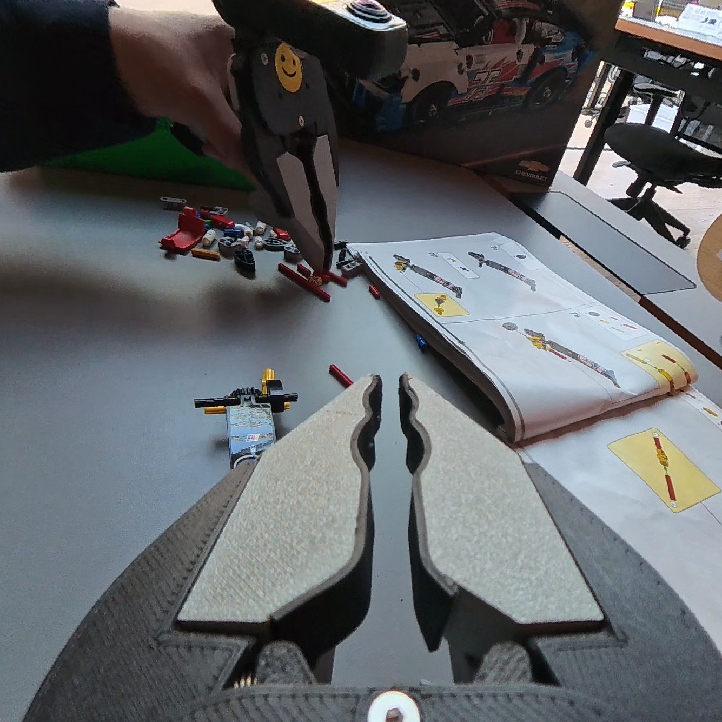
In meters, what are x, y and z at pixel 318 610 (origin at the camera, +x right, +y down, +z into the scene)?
(-0.006, 0.039, 0.063)

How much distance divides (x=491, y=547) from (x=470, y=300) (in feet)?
1.086

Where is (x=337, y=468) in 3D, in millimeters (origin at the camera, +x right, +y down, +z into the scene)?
(-5, 24, 92)

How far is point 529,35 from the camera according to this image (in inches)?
22.80

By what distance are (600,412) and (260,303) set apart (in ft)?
0.886

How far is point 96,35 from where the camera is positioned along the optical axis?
1.055 ft

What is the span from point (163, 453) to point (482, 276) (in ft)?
1.067

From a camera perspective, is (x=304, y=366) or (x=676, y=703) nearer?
(x=676, y=703)

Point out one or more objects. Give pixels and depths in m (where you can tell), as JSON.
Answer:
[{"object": "green bag", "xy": [154, 157], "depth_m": 0.487}, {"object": "loose red axle", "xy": [340, 375]}, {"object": "large set box", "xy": [463, 14], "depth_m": 0.585}]

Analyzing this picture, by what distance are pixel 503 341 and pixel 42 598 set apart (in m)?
0.309

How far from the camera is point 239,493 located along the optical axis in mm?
86

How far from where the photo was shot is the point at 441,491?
0.278 feet

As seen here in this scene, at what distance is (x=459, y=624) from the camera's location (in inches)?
2.51

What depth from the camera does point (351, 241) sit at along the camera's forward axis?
0.462 m

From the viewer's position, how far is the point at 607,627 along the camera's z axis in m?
0.057

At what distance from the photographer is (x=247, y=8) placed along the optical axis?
28.9 centimetres
